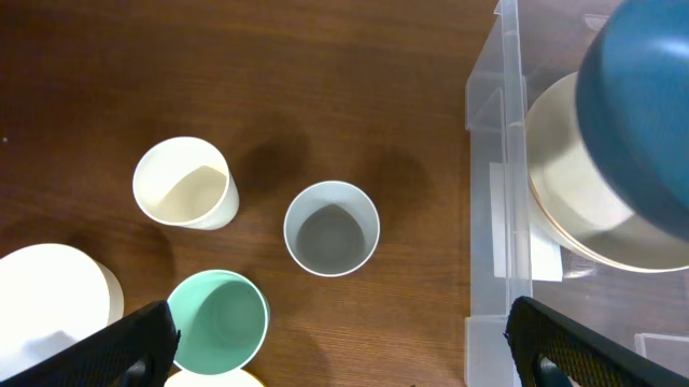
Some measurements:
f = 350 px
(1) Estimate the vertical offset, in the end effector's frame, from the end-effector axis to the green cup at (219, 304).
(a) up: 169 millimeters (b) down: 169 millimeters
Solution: (b) down: 169 millimeters
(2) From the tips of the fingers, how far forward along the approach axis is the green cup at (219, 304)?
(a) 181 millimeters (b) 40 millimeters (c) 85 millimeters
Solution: (a) 181 millimeters
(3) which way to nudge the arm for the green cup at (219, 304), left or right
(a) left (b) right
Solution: (a) left
